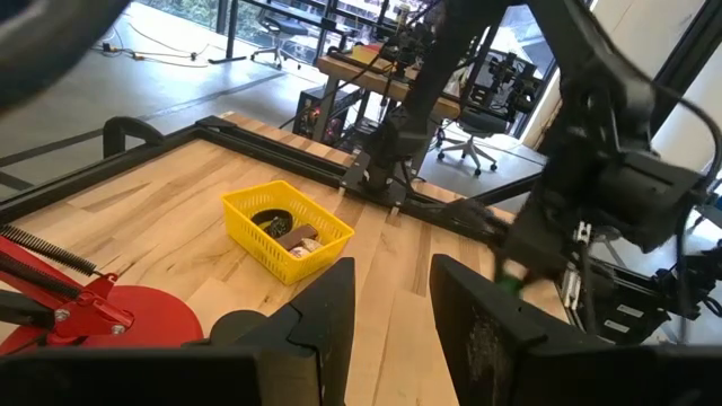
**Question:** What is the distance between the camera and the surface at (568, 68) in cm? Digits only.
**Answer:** 38

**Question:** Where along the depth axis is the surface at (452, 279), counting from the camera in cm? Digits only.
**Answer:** 9

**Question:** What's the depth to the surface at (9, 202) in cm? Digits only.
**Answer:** 42

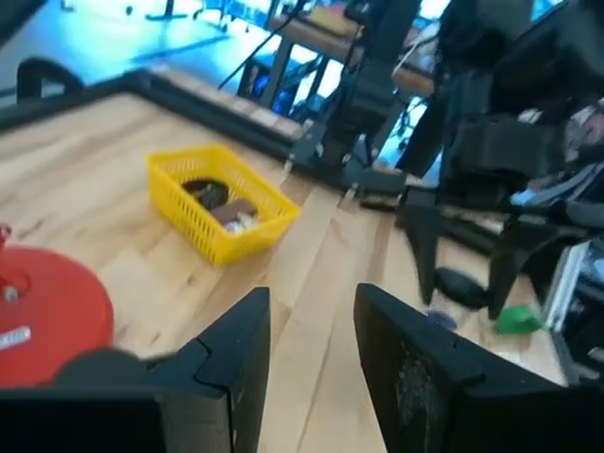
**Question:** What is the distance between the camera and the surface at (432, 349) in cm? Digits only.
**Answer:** 7

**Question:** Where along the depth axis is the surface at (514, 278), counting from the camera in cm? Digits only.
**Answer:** 32

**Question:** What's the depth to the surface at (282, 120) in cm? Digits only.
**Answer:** 80

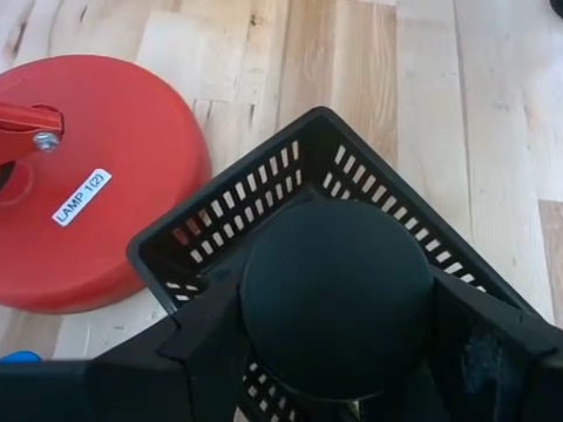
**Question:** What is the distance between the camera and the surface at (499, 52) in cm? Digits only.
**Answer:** 26

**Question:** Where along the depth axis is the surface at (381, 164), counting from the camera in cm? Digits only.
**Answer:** 17

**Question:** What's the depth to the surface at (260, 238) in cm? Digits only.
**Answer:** 9

